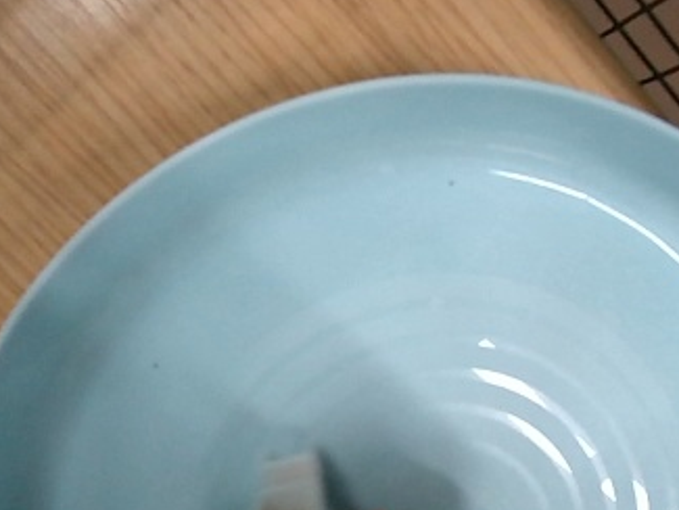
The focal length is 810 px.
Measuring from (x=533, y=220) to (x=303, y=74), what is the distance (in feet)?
0.170

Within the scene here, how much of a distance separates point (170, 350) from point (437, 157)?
0.202 ft

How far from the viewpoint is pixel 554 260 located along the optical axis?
155mm

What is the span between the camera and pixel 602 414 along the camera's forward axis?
15.8 centimetres

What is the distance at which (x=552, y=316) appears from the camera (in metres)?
0.156

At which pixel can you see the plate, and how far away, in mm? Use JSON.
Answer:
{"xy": [563, 310], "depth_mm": 156}

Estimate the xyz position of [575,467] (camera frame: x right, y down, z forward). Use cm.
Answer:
(4.8, 4.3, 15.9)

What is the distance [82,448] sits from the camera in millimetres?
154

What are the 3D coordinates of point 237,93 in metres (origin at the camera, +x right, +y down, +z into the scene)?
(-0.019, -0.030, 0.156)

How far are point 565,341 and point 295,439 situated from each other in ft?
0.185

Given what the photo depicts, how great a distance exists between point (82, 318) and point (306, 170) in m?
0.047

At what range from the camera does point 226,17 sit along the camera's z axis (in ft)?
0.510

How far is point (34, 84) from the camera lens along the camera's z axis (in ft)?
0.505

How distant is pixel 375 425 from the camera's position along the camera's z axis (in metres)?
0.158

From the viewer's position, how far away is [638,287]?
6.09 inches
